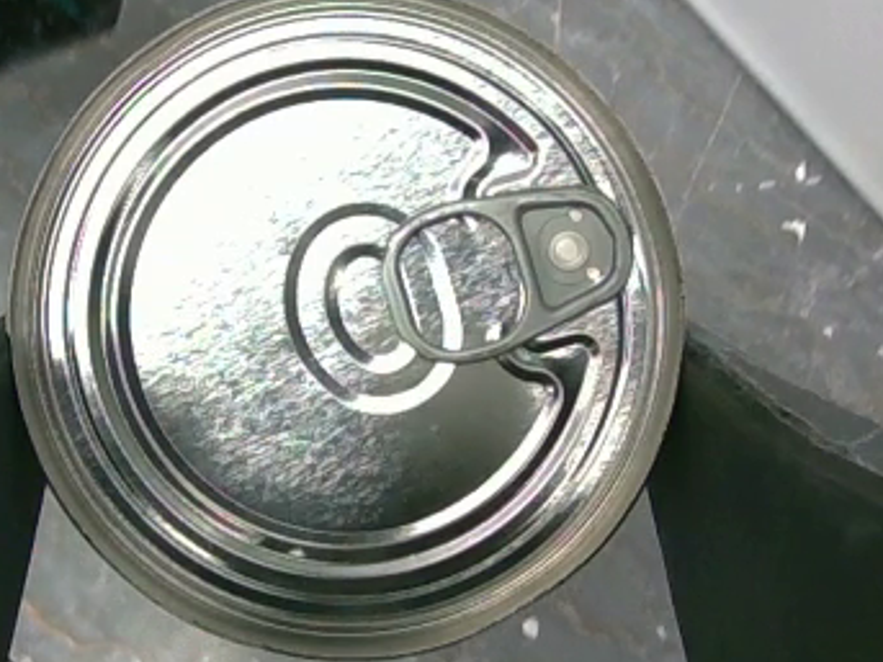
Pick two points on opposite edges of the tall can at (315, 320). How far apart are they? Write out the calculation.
True size ≈ 8.4 cm
Opposite edges: (11, 320), (680, 320)
Size in pixels = 680 − 11 = 669 px
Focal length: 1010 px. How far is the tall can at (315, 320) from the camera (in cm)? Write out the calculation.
Distance = focal length × true size / size in pixels = 1010 × 8.4 / 669 = 12.7 cm
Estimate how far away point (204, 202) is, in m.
0.13
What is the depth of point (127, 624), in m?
0.38
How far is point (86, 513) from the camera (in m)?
0.12
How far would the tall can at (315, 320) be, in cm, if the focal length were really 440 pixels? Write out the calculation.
Distance = focal length × true size / size in pixels = 440 × 8.4 / 669 = 5.5 cm
